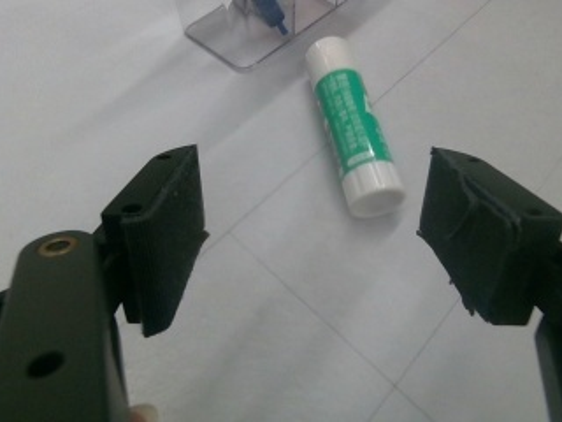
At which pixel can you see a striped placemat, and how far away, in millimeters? I can't see the striped placemat here.
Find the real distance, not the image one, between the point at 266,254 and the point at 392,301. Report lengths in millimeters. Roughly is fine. My estimate is 57 mm.
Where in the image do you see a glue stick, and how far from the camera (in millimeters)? 353,127, 170 mm
